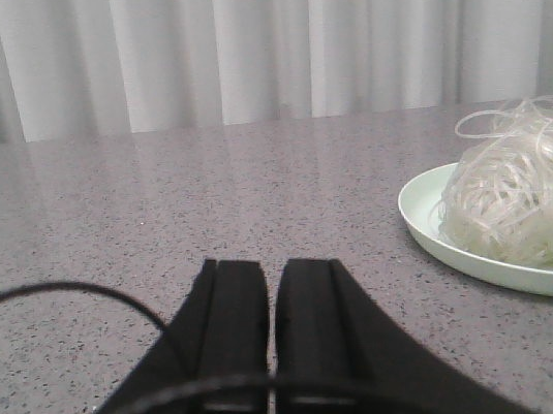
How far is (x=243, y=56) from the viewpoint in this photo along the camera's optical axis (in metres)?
0.69

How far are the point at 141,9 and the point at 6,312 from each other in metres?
0.48

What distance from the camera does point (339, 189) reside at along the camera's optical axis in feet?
1.46

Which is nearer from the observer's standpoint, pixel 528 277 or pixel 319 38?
pixel 528 277

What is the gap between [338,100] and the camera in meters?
0.70

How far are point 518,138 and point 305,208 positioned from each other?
173mm

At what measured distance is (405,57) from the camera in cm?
67.6

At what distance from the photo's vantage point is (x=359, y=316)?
88 millimetres

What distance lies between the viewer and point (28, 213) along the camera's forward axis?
470 millimetres

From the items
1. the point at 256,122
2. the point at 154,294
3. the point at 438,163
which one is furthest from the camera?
the point at 256,122

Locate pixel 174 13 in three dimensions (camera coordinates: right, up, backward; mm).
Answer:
(-141, 266, -687)

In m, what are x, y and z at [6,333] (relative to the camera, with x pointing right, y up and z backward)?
(-0.154, -0.072, -0.295)

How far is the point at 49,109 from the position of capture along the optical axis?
725mm

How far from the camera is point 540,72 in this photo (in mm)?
681

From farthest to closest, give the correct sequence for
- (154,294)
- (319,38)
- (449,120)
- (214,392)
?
(319,38) > (449,120) > (154,294) > (214,392)

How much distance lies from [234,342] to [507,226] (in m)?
0.23

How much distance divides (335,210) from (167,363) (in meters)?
0.34

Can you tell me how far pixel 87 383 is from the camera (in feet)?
0.82

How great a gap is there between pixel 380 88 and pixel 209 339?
2.215ft

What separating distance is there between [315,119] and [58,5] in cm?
38.4

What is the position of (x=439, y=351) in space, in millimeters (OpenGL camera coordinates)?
(77, -68, -246)

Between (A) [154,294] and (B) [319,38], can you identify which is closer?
(A) [154,294]

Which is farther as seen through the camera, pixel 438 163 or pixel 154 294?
pixel 438 163
